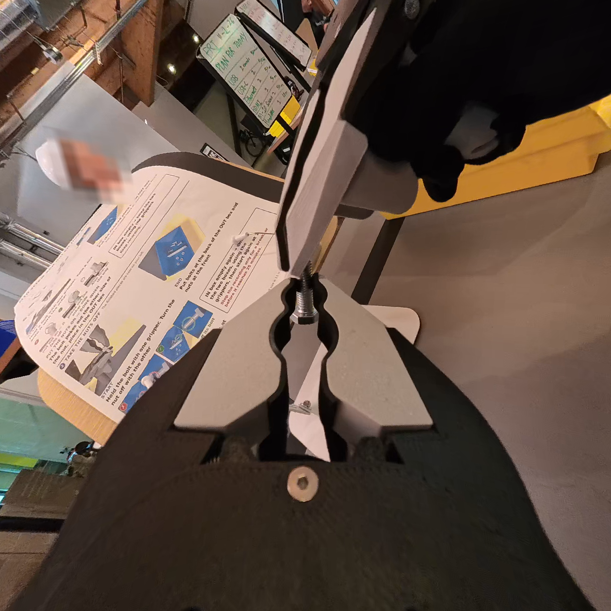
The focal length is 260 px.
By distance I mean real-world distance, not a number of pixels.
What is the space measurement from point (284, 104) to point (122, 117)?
396.5 cm

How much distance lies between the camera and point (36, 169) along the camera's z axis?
10.531ft

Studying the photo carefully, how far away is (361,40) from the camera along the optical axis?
0.325ft

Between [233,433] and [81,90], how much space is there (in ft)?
17.209

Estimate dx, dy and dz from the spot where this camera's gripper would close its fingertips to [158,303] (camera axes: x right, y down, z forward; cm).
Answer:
(-16.2, 1.3, 13.1)

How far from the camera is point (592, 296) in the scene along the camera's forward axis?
0.216m

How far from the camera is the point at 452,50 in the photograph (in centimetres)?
10.1

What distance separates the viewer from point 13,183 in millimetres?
3099

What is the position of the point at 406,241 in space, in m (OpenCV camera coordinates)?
(0.167, -0.106, 0.422)

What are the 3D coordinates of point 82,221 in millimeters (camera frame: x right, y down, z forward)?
(-3006, -1134, 3452)

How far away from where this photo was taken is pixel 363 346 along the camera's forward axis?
8.7 centimetres

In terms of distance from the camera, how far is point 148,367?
0.264 m

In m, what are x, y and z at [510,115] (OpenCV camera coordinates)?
(0.099, -0.092, 0.124)

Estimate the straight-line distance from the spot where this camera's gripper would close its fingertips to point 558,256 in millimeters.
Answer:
267

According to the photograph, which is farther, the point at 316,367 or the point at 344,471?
the point at 316,367

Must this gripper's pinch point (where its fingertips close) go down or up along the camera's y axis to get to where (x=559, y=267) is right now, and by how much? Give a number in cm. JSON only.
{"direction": "up", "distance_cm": 2.0}

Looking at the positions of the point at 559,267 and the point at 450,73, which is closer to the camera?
the point at 450,73

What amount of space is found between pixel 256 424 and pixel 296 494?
2.1 cm

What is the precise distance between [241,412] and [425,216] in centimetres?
44.3

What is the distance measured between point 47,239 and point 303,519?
176.76 inches

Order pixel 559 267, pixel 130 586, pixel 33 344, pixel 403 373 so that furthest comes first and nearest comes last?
pixel 33 344 → pixel 559 267 → pixel 403 373 → pixel 130 586

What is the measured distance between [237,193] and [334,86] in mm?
226

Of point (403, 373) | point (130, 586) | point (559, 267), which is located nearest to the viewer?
point (130, 586)

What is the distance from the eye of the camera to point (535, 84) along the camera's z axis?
0.367 feet

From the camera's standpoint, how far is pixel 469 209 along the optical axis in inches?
14.04

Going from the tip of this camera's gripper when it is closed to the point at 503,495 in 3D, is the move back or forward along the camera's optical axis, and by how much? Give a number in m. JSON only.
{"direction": "back", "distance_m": 0.101}

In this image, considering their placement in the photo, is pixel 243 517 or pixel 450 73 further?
pixel 450 73
